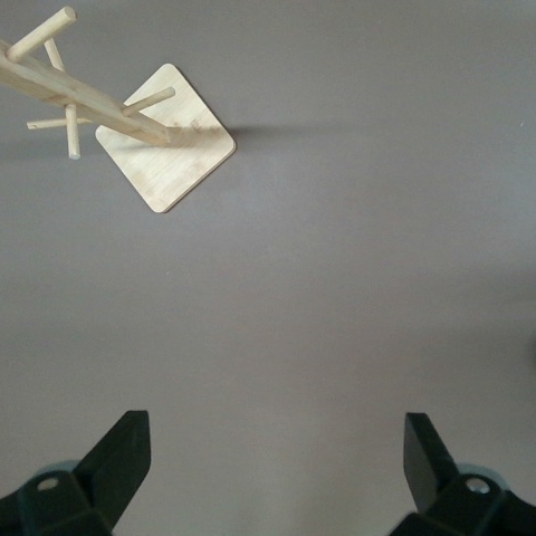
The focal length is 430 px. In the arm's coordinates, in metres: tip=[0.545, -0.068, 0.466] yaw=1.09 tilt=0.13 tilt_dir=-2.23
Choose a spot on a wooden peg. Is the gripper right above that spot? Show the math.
Wooden peg: at (28, 45)
Spot straight below the gripper: (340, 294)
Offset right in the picture ~ -0.217 m
Offset up in the picture ~ 0.230 m
Picture right, in the arm's axes = (cos(yaw), sin(yaw)) = (cos(1.09), sin(1.09)) = (0.462, 0.887)
Picture up, in the arm's axes = (-sin(yaw), cos(yaw)) = (-0.887, 0.462)
Move = offset right * picture right + offset up * picture up = -0.217 * (0.462, 0.887) + 0.230 * (-0.887, 0.462) = (-0.304, -0.086) m
Target = tip + move = (0.545, -0.068) + (-0.304, -0.086) = (0.241, -0.154) m
Distance to move = sqrt((-0.304)**2 + (-0.086)**2) = 0.316 m
Lined up (within 0.02 m)? 0.316 >= 0.02, so no
